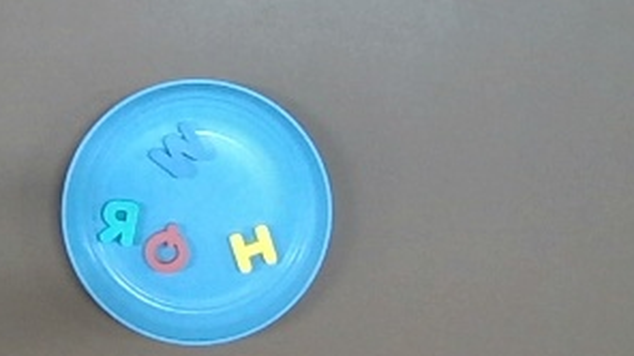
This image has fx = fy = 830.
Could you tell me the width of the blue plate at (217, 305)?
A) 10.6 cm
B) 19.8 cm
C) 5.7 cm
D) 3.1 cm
B) 19.8 cm
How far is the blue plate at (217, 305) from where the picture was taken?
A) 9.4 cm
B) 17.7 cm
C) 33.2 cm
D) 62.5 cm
D) 62.5 cm
